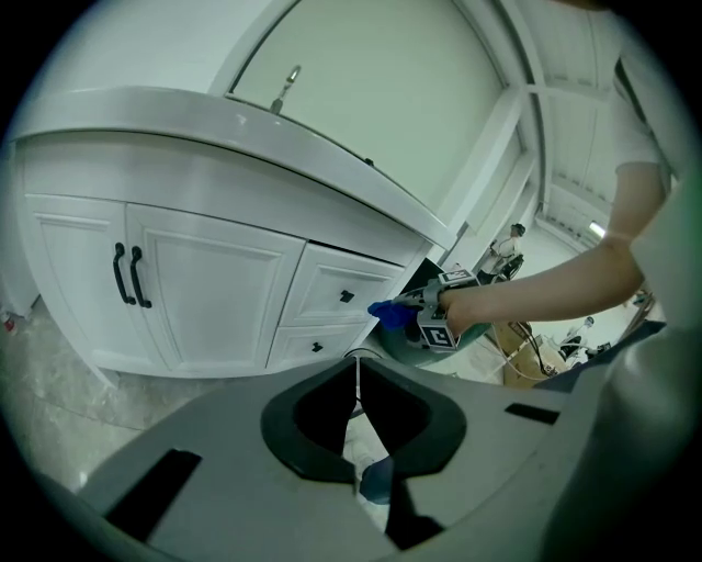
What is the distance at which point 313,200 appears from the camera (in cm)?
25.6

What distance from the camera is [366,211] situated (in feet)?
1.023

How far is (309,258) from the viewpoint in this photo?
12.65 inches

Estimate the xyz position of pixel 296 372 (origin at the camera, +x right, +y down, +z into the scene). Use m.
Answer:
(-0.030, 0.050, 0.080)

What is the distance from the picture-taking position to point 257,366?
43.7 cm

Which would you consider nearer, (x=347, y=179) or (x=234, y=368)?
(x=347, y=179)

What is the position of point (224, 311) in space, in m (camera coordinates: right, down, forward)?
(-0.271, 0.065, 0.295)

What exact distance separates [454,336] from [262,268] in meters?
0.361

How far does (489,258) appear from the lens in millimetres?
1902

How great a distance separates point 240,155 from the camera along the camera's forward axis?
170mm

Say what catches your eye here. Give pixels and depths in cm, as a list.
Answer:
- cloth [389,312]: 37.0 cm
- white sink cabinet [207,285]: 25.2 cm

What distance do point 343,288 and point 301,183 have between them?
0.257 meters

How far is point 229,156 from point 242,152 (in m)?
0.042

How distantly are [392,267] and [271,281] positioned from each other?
1.003 feet

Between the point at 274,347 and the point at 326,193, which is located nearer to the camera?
the point at 326,193

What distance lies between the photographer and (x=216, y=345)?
32.9cm

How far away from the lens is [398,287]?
1.699 ft
